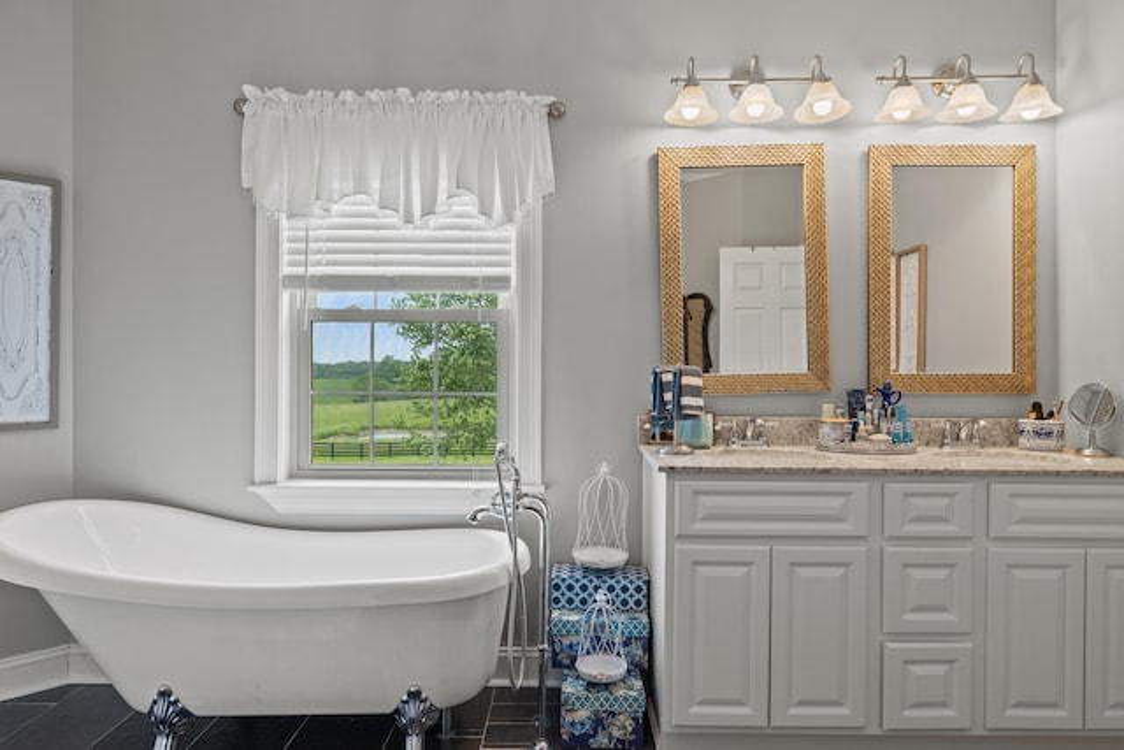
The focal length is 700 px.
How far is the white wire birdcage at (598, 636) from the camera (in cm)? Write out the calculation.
Opposite edges: (598, 589), (612, 683)
Real size ≈ 31.2 cm
Size in the image = √((612 - 598)² + (683 - 589)²) = 95 px
Depth = focal length · real size / size in the image = 700 · 31.2 / 95 = 229.9 cm
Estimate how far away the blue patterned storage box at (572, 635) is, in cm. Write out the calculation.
Opposite edges: (550, 637), (648, 638)
Real size ≈ 32.5 cm
Size in the image = √((648 - 550)² + (638 - 637)²) = 98 px
Depth = focal length · real size / size in the image = 700 · 32.5 / 98 = 232.1 cm
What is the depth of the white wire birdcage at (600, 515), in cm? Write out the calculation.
Opposite edges: (603, 462), (603, 569)
Real size ≈ 40.6 cm
Size in the image = 569 - 462 = 107 px
Depth = focal length · real size / size in the image = 700 · 40.6 / 107 = 265.6 cm
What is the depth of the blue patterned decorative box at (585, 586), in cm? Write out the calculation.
Opposite edges: (550, 586), (649, 589)
Real size ≈ 33.6 cm
Size in the image = √((649 - 550)² + (589 - 586)²) = 99 px
Depth = focal length · real size / size in the image = 700 · 33.6 / 99 = 237.6 cm
